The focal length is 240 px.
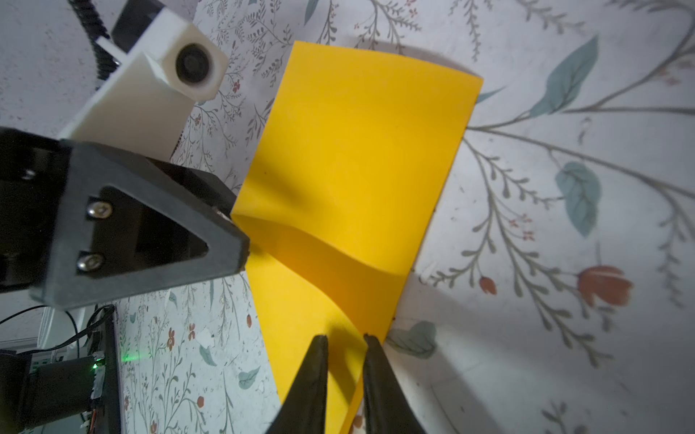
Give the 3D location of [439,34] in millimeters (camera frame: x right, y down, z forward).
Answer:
(46, -82, 120)

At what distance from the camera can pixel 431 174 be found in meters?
0.11

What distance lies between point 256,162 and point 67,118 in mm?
517

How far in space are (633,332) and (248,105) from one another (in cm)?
26.8

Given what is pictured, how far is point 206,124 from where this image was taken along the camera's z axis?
0.28 m

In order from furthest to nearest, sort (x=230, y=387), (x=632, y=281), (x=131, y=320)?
(x=131, y=320) > (x=230, y=387) > (x=632, y=281)

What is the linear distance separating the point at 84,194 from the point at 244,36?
23.9 centimetres

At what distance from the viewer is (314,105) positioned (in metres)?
0.13

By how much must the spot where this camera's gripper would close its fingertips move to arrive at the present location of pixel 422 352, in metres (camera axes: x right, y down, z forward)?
(0.032, 0.004, 0.005)

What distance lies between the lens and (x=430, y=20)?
0.12 metres

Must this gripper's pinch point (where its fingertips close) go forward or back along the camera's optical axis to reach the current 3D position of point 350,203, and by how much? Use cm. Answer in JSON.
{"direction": "forward", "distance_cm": 2.3}

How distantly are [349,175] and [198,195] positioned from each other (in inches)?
3.65

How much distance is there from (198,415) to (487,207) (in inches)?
9.67

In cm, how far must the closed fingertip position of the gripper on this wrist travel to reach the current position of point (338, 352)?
0.8

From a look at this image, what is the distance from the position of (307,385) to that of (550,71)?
13.0cm

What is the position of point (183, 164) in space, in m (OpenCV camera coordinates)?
(-0.206, -0.055, 0.308)

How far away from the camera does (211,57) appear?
0.14 meters

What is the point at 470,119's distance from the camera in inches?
4.10

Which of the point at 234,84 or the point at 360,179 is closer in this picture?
the point at 360,179

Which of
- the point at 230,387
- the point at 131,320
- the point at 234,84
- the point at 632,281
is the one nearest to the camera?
the point at 632,281

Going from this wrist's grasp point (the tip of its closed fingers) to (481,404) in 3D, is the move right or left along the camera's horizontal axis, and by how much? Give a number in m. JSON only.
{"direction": "right", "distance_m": 0.049}

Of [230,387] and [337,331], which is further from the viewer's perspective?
[230,387]

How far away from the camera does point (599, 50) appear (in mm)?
82

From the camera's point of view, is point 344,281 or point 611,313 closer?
point 611,313

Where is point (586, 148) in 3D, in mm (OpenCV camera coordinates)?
(79, -19, 80)

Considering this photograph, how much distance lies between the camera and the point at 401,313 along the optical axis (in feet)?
0.35

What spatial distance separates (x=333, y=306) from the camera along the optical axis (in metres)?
0.11
